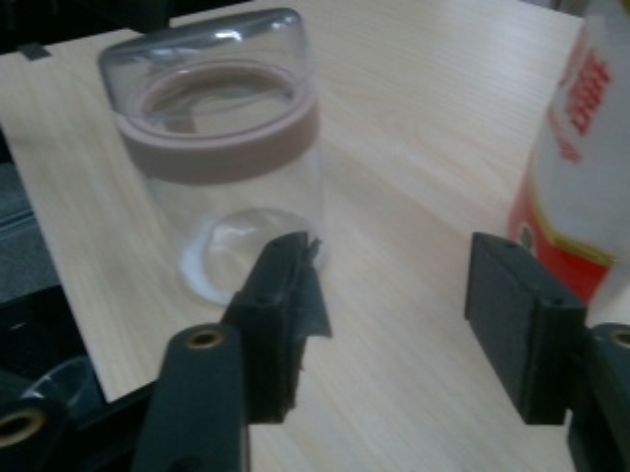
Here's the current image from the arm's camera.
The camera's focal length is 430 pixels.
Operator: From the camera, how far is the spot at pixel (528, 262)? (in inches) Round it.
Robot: 3 inches
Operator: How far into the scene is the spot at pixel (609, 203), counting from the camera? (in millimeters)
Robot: 128 millimeters
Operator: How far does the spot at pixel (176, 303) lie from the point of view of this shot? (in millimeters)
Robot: 219 millimeters
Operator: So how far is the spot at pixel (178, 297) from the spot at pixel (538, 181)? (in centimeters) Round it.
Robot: 18 centimeters
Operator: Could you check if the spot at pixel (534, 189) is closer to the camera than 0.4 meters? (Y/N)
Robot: Y
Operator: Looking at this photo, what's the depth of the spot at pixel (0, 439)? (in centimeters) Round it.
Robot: 6 centimeters
